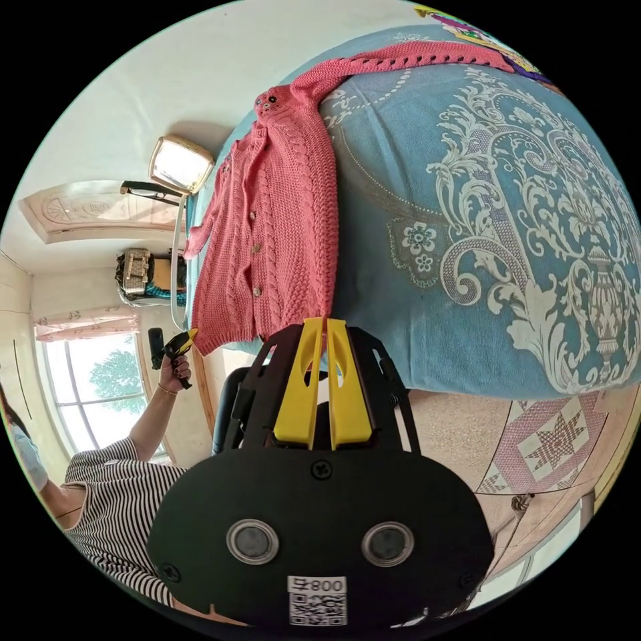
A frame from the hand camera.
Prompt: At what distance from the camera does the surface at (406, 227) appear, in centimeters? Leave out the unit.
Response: 17.8

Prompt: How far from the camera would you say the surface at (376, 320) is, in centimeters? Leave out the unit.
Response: 20.9

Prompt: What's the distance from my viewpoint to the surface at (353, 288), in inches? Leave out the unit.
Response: 9.0

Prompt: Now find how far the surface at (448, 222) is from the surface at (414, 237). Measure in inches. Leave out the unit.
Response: 1.6

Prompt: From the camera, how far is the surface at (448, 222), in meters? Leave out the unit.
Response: 0.148

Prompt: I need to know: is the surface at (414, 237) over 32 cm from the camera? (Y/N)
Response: N.

